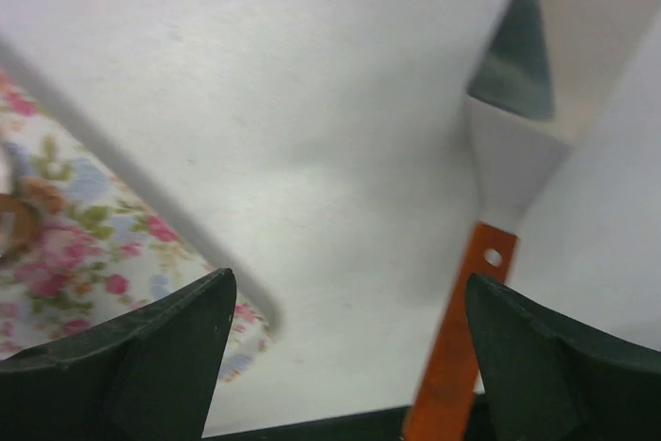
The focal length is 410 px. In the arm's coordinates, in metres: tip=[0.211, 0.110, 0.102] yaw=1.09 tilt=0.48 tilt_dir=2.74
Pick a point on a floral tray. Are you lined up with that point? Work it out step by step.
Floral tray: pixel (108, 259)
Going straight down, the gripper lands at: (357, 193)
Error right in the image ≈ -0.156 m
Error up in the image ≈ -0.043 m
Image right, in the arm's axes = (cos(yaw), sin(yaw)) = (cos(1.09), sin(1.09)) = (0.462, 0.887)
Image up, in the arm's axes = (-sin(yaw), cos(yaw)) = (-0.887, 0.462)
Move = error right × image right + error up × image up = -0.156 × (0.462, 0.887) + (-0.043) × (-0.887, 0.462) = (-0.034, -0.158) m
Goal = tip + move = (0.211, 0.110) + (-0.034, -0.158) = (0.177, -0.048) m
Length of the move = √((-0.034)² + (-0.158)²) = 0.162 m
Lined up (within 0.02 m)? 0.162 ≥ 0.02, so no
